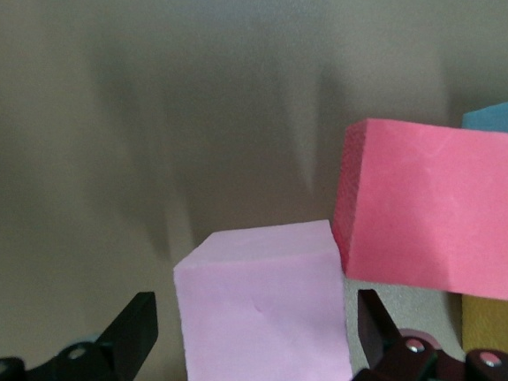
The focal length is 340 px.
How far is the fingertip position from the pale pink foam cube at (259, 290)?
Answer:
0.043 m
